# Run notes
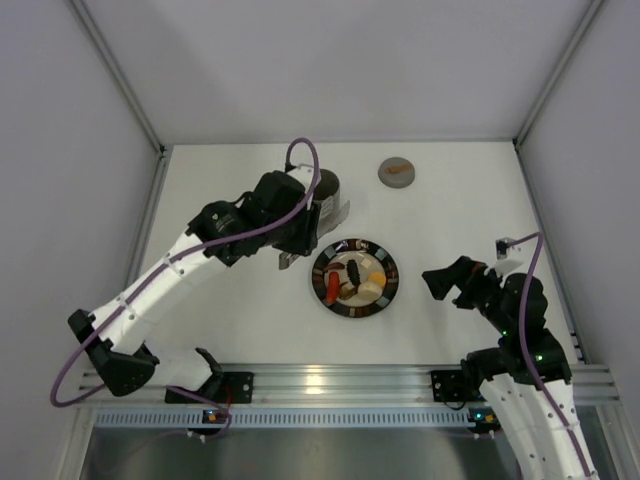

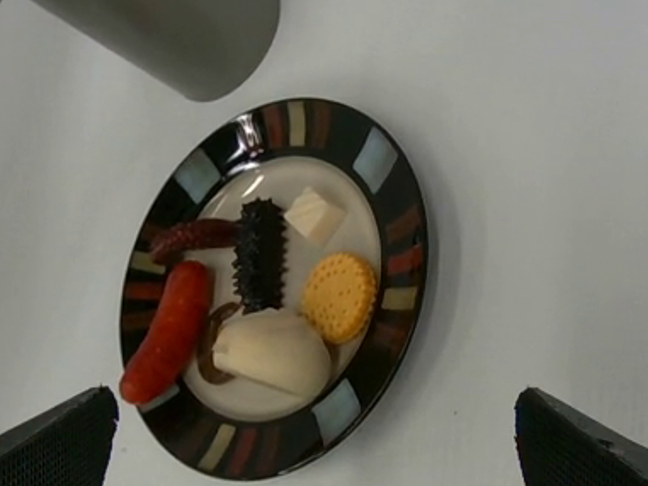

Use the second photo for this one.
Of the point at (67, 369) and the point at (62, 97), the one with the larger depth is the point at (62, 97).
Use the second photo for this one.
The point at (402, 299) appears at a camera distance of 0.325 meters.
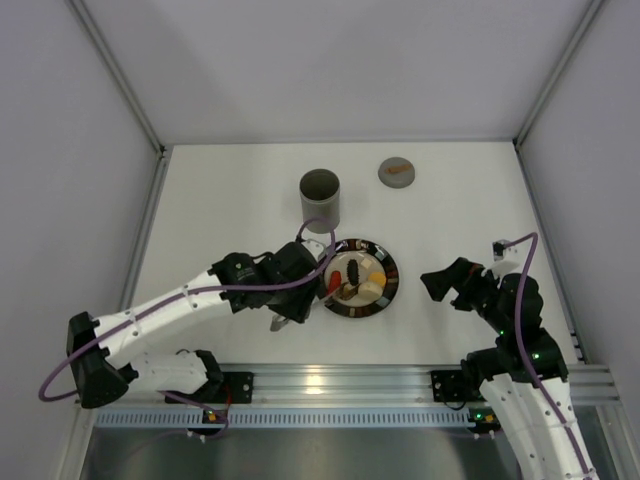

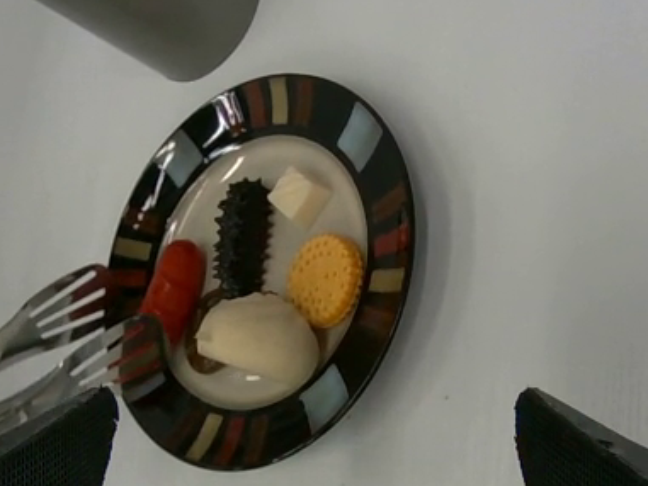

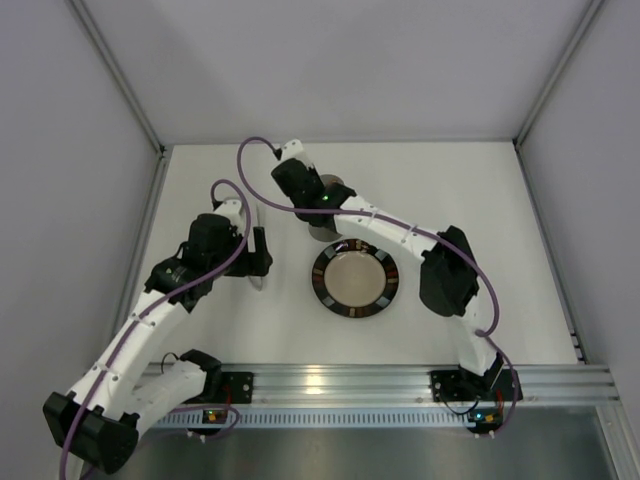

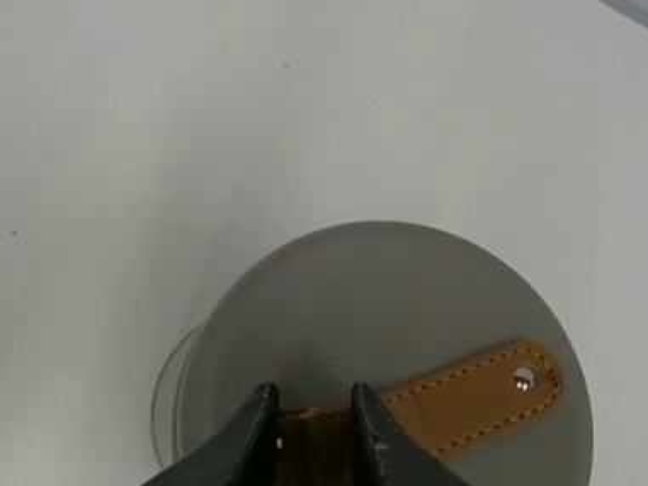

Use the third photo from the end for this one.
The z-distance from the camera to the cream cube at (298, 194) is 0.363 meters.
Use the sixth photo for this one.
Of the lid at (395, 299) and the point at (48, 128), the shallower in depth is the lid at (395, 299).
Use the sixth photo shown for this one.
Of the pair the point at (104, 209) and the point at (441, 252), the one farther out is the point at (104, 209).
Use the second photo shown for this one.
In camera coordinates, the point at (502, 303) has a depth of 0.318 meters.
